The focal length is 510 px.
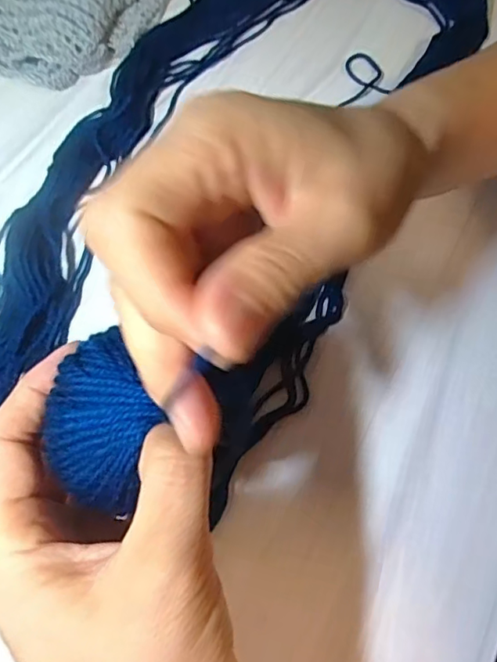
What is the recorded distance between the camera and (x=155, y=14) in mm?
401

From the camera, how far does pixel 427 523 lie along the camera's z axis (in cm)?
22.9

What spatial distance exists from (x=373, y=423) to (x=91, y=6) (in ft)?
1.106

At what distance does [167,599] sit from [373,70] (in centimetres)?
35.2

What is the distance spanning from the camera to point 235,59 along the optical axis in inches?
14.92

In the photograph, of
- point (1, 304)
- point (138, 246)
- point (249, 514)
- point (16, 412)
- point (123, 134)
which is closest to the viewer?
point (138, 246)

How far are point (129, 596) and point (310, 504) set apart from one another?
0.123 meters

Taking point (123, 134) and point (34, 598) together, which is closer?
point (34, 598)

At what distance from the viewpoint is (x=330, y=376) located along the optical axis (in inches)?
10.39

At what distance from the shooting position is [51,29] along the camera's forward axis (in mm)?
361

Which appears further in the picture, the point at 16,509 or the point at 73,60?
the point at 73,60

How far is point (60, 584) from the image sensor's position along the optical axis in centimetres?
14.5

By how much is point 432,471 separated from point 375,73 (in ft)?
0.898

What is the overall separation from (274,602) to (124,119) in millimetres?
294

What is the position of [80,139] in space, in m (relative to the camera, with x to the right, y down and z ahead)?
(-0.098, -0.117, 0.334)

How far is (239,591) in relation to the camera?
0.743ft

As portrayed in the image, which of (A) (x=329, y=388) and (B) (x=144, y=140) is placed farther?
(B) (x=144, y=140)

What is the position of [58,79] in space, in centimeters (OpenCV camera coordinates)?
(-12.2, -17.0, 37.0)

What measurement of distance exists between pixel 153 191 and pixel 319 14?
0.360 meters

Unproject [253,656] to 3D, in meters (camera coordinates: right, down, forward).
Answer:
(0.005, 0.134, 0.215)

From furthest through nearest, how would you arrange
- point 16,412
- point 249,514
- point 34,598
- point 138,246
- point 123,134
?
1. point 123,134
2. point 249,514
3. point 16,412
4. point 34,598
5. point 138,246

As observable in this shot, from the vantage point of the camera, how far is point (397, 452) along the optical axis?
0.245 meters

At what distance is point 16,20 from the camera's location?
0.386 meters
